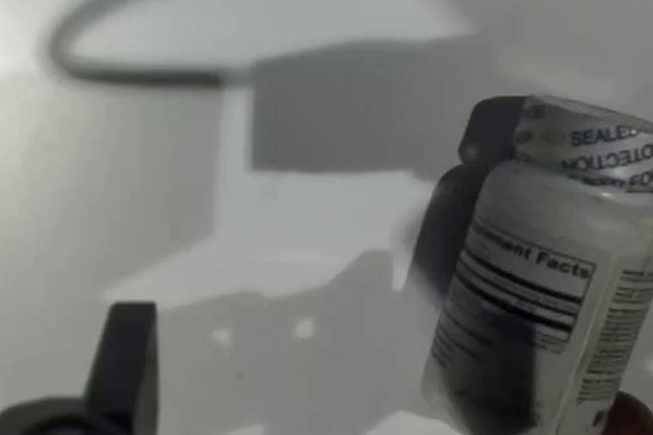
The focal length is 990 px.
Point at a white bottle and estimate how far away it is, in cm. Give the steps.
Location: (560, 265)
Opposite edges: (463, 250), (645, 310)
Span in pixels = √((645 - 463)² + (310 - 250)²) = 192 px
Actual span ≈ 4.3 cm
Distance = focal length × actual span / span in pixels = 990 × 4.3 / 192 = 22.2 cm
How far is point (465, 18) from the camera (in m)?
0.253
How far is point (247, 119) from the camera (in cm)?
26.0
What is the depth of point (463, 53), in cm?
25.5
